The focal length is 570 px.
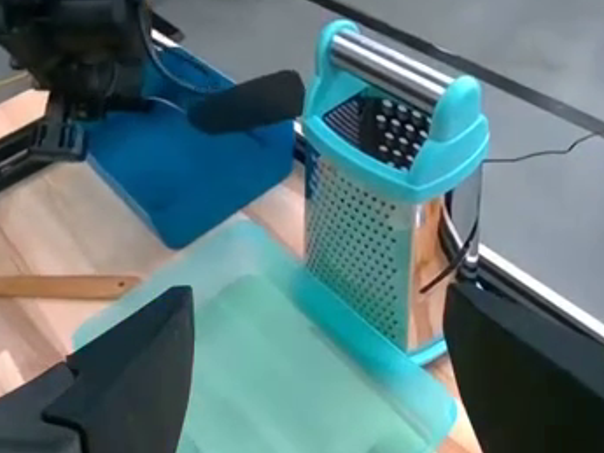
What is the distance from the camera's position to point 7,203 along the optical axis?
0.659 m

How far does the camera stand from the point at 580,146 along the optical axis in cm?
187.9

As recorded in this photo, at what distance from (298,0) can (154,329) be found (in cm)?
276.5

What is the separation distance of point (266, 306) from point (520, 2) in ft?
7.976

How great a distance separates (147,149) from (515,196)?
1352 mm

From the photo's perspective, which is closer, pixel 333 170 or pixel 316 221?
pixel 333 170

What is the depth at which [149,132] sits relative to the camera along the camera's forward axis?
2.364 ft

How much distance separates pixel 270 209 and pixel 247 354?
17.5 cm

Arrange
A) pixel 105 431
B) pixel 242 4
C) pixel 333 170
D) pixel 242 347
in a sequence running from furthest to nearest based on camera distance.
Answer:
pixel 242 4, pixel 242 347, pixel 333 170, pixel 105 431

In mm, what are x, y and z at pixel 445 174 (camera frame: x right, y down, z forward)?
(86, -32, 347)

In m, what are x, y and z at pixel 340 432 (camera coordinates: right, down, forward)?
(0.030, 0.162, 0.451)

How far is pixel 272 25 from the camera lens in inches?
98.02

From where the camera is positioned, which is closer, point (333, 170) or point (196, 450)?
point (333, 170)

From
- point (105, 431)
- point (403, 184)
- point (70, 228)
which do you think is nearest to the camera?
point (105, 431)

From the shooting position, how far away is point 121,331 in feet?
0.270

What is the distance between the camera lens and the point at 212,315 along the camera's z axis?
1.750 ft

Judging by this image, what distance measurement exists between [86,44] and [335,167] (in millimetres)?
226

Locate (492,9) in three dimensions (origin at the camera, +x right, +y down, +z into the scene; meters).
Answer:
(0.830, -0.950, 2.471)

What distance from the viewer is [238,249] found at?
0.580 meters

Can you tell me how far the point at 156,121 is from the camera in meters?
0.736

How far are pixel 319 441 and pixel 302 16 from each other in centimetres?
235.9

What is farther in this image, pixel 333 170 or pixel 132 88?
pixel 132 88

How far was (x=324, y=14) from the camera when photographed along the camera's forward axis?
8.274ft
